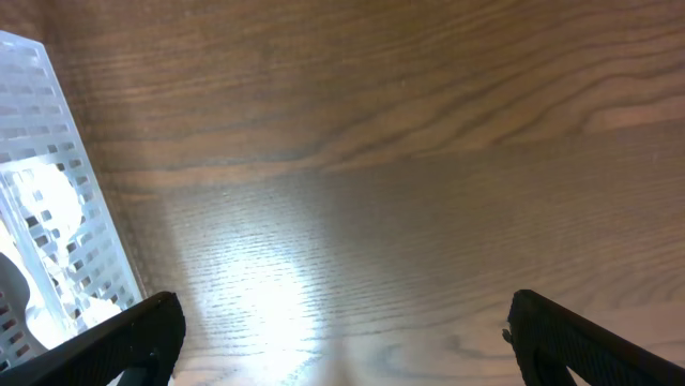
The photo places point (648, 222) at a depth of 314 millimeters.
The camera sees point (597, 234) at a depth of 315 millimeters.
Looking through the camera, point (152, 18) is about 255 millimeters away.
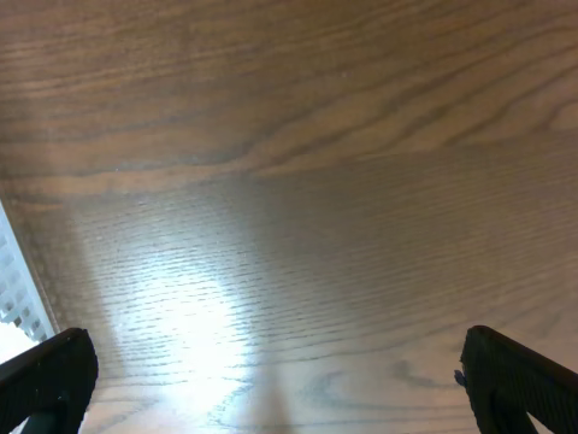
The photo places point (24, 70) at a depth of 251 millimeters.
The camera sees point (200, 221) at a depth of 291 millimeters.
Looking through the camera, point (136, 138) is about 270 millimeters away.
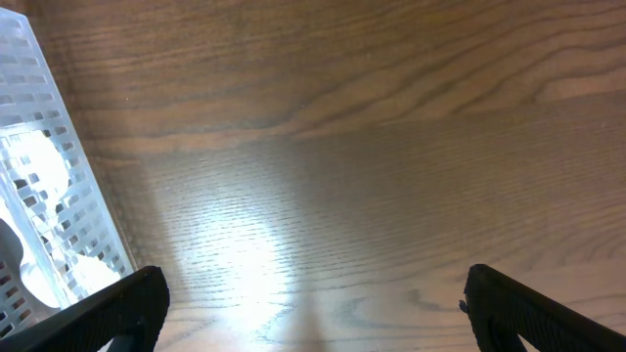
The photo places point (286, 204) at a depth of 302 millimeters.
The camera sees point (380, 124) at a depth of 283 millimeters.
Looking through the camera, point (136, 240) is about 307 millimeters away.
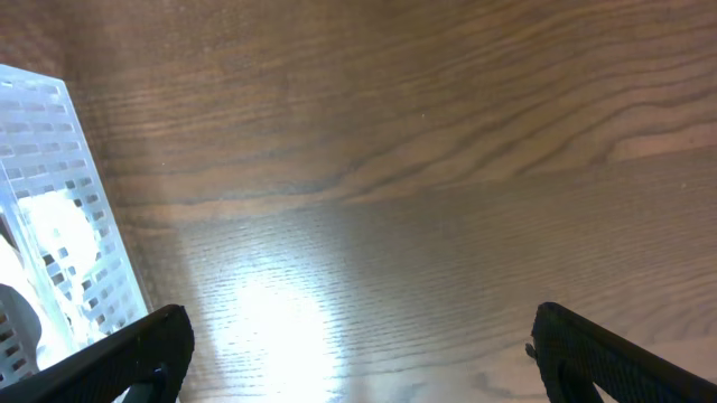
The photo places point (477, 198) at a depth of 300 millimeters.
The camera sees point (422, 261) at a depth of 310 millimeters.
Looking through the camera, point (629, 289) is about 322 millimeters away.
